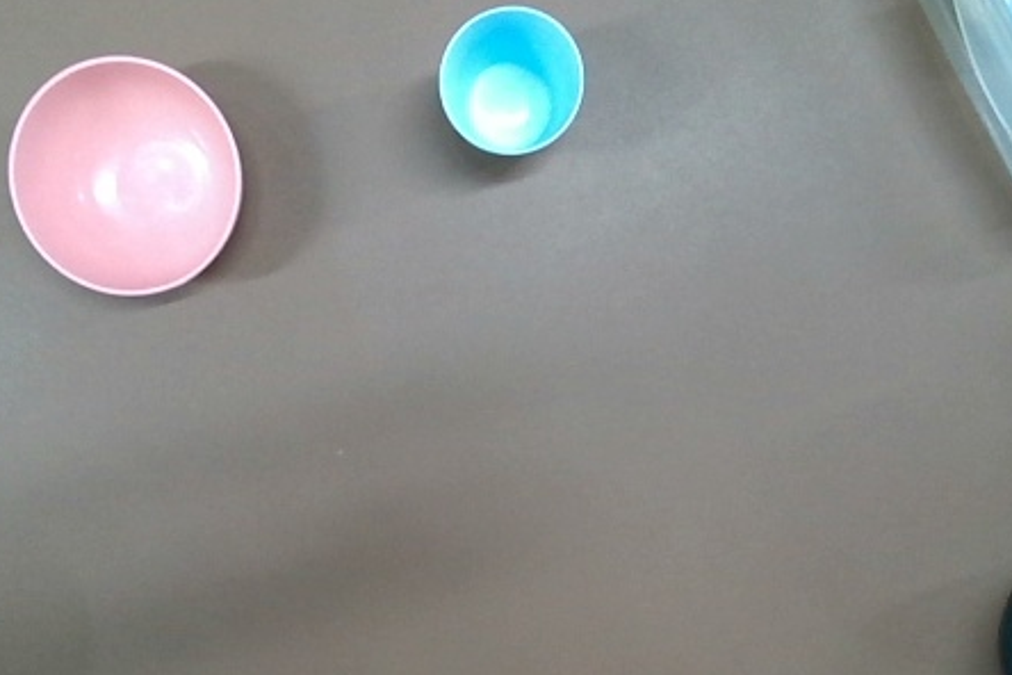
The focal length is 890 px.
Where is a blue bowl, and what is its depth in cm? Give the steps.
Position in the image: (511, 74)
Edge pixels: (510, 7), (510, 153)
Size in the image = 153 - 7 = 146 px
Physical size ≈ 8.8 cm
Depth = focal length · physical size / size in the image = 890 · 8.8 / 146 = 53.6 cm
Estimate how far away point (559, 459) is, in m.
0.580
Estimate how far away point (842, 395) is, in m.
0.572
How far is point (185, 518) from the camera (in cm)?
59.1
